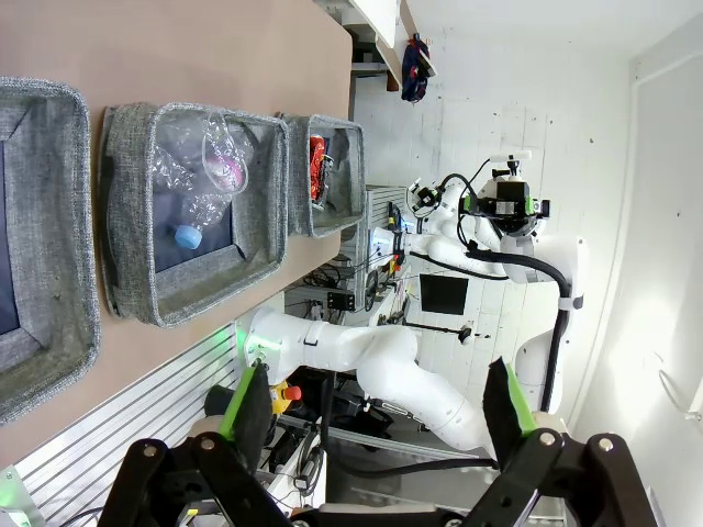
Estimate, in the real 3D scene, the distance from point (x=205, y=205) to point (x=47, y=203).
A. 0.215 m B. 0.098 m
A. 0.215 m
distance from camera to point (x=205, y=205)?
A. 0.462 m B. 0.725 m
A. 0.462 m
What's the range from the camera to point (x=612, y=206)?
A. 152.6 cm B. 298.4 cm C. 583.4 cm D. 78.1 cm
B. 298.4 cm
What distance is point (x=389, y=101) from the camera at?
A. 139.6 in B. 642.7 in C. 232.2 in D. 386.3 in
A. 139.6 in
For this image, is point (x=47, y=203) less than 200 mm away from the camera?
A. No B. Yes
A. No
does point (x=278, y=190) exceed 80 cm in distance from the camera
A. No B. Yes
A. No
